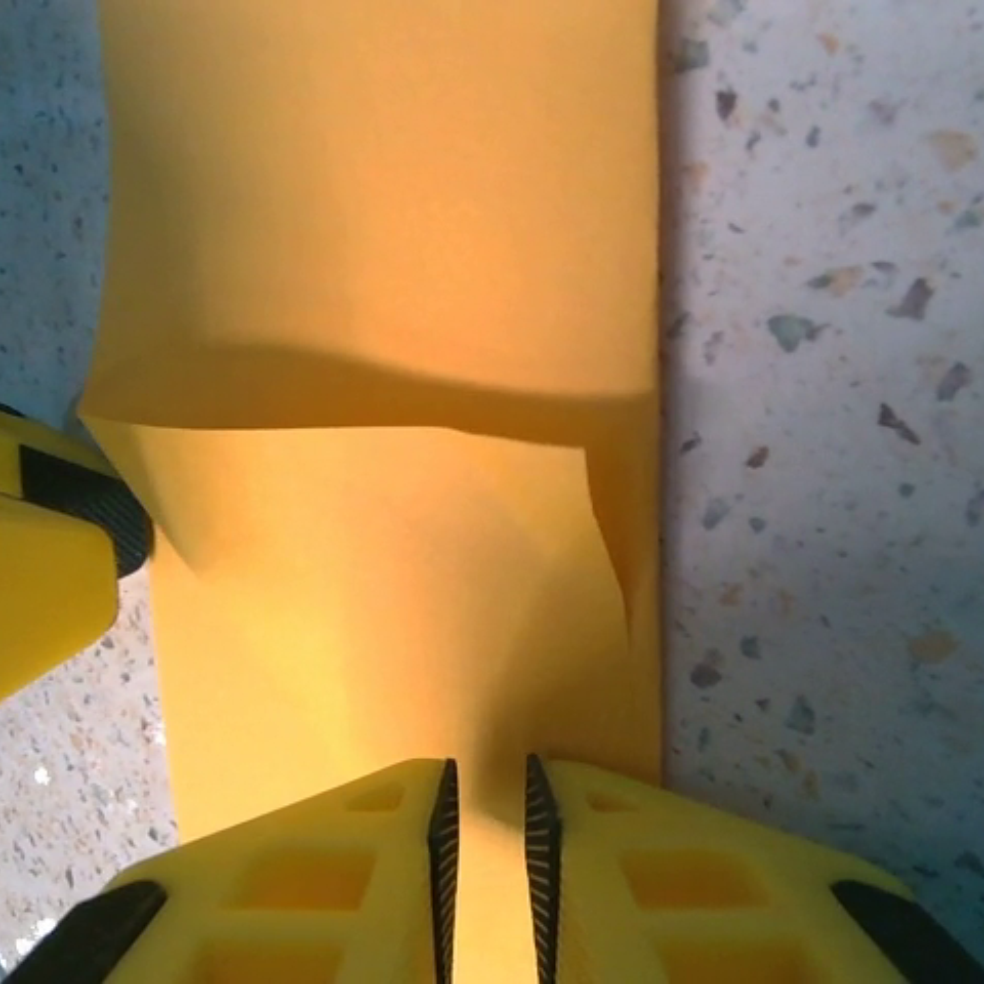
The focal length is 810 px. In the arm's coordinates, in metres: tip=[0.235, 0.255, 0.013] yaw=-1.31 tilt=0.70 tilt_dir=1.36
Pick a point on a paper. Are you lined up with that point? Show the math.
Paper: pixel (376, 206)
Going straight down, the gripper lands at: (515, 781)
Offset right in the picture ~ -0.020 m
Offset up in the picture ~ 0.069 m
Picture right, in the arm's axes = (cos(yaw), sin(yaw)) = (cos(-1.31), sin(-1.31)) = (0.258, -0.966)
Picture up, in the arm's axes = (-sin(yaw), cos(yaw)) = (0.966, 0.258)
Move = offset right * picture right + offset up * picture up = -0.020 * (0.258, -0.966) + 0.069 * (0.966, 0.258) = (0.061, 0.037) m
New position = tip + move = (0.235, 0.255) + (0.061, 0.037) = (0.296, 0.292) m
Length of the move = sqrt(0.061**2 + 0.037**2) = 0.071 m
Lined up (within 0.02 m)? 0.071 >= 0.02, so no
